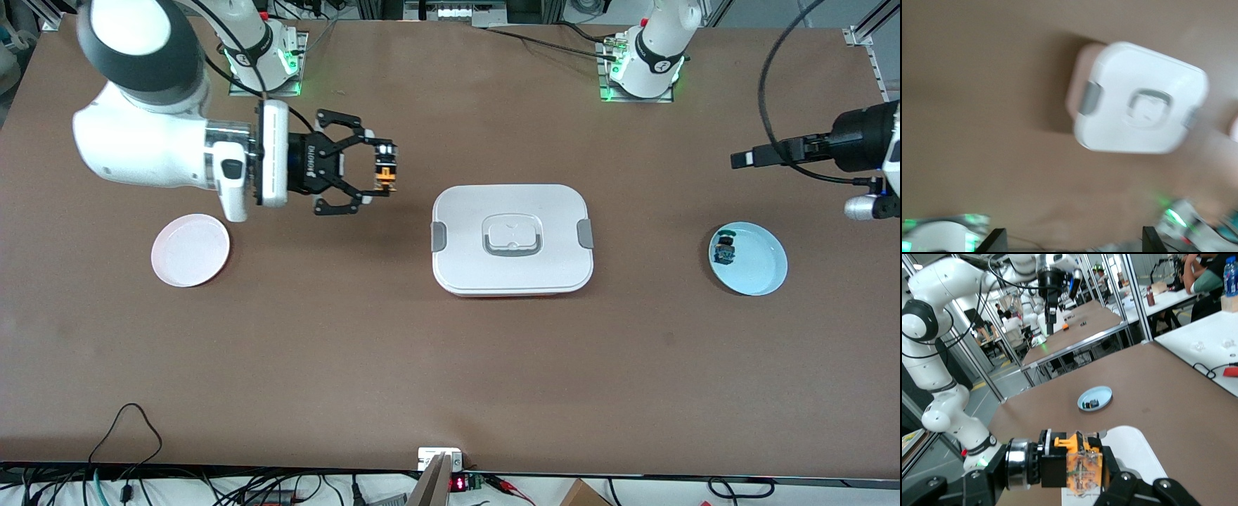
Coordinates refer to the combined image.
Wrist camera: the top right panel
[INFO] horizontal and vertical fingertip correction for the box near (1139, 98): Right: 11.6 centimetres, up: 13.4 centimetres
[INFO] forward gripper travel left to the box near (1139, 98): 34.8 centimetres
